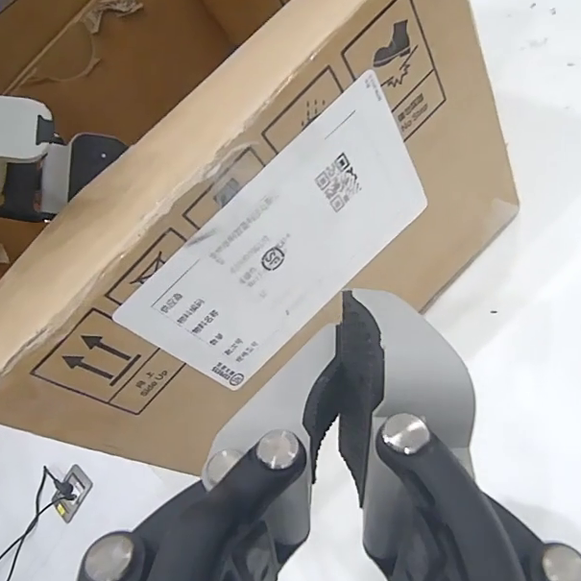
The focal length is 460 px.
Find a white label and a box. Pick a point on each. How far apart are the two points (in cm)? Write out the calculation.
White label: pixel (341, 192), depth: about 18.3 cm
Box: pixel (200, 40), depth: about 33.8 cm
Offset across the image: about 19.6 cm
Depth offset = 33.8 - 18.3 = 15.5 cm
Distance = sqrt(offset across the image^2 + depth offset^2) = sqrt(19.6^2 + 15.5^2) = 25.0 cm
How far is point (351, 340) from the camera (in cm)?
11.8
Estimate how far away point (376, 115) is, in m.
0.172
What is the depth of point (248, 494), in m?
0.078
